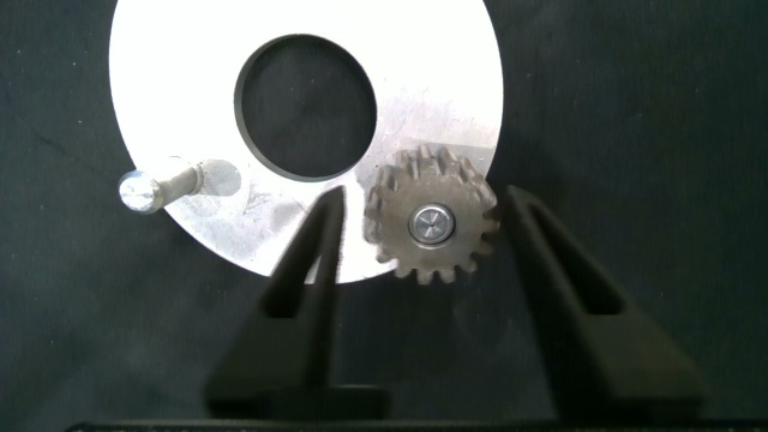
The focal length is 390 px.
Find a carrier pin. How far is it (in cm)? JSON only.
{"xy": [178, 184], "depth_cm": 13.8}
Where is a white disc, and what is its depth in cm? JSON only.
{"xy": [444, 72], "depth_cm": 13.3}
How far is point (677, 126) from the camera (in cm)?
14.4
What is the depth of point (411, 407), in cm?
19.6
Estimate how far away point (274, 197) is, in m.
0.15
